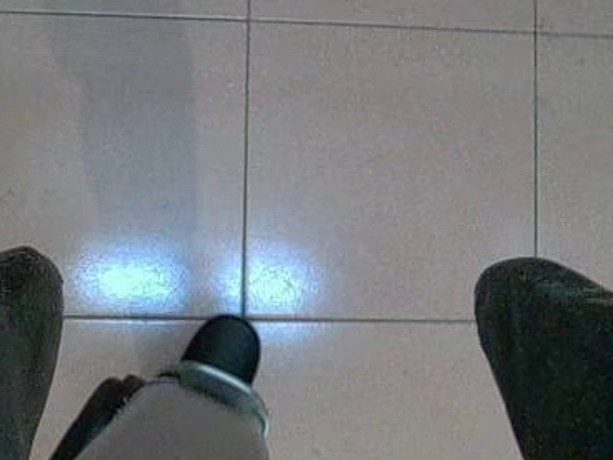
Judging by depth only, is the point at (24, 274) nearer to the viewer than the point at (608, 215)? (yes/no)
Yes
So which is further, the point at (175, 340) or the point at (578, 314)?
That would be the point at (175, 340).
Give the depth of the point at (102, 205) relative to the camera. Report lengths in cm. Roughly is fine.
It's about 62cm away.
What's the spatial distance between the point at (102, 205) and the point at (608, 215)? Report lengths in cm. Roughly is fine.
50cm or so.
What's the depth to the point at (357, 389)? Report lengths in cm. Roughly is fine.
Estimated at 65cm.
In this picture, how far from the camera is the point at (199, 220)? Report lengths in cm. Roughly is fine.
It's about 63cm away.
